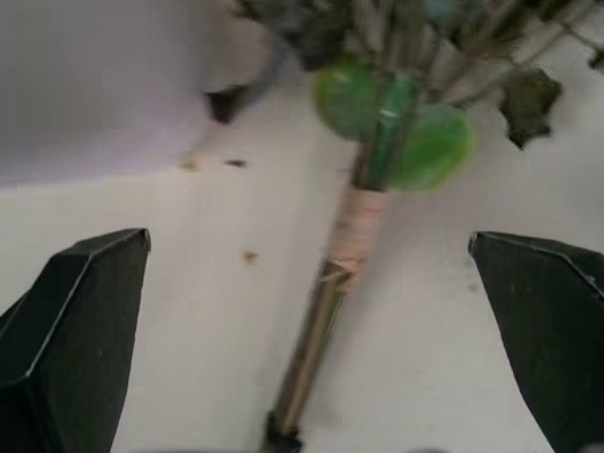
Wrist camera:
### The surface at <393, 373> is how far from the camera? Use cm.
18.0cm

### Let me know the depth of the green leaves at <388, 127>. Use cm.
14.4cm

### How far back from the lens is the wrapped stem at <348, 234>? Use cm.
15.5cm

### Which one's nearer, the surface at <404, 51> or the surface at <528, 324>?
The surface at <528, 324>

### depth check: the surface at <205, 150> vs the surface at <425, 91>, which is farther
The surface at <205, 150>

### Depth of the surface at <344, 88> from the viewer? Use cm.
14.3cm

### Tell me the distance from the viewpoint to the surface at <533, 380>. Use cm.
8.7cm

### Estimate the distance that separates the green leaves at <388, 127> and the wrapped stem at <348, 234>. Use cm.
3.3cm

